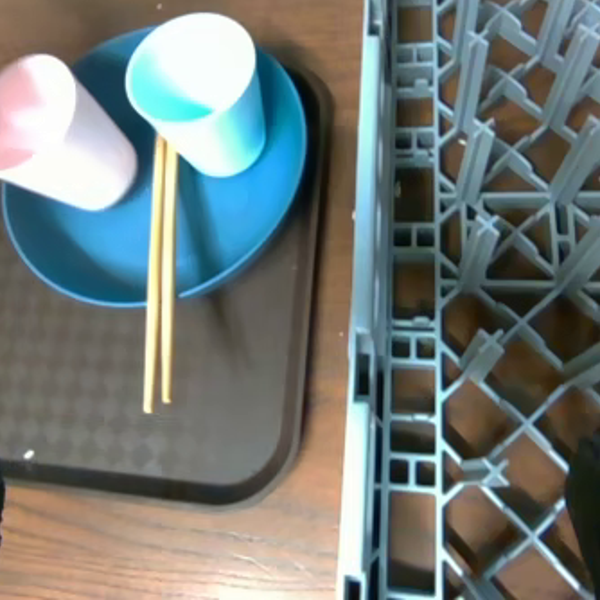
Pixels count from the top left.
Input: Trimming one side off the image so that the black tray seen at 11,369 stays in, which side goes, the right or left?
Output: right
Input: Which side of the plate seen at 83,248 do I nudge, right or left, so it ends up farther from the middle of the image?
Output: right
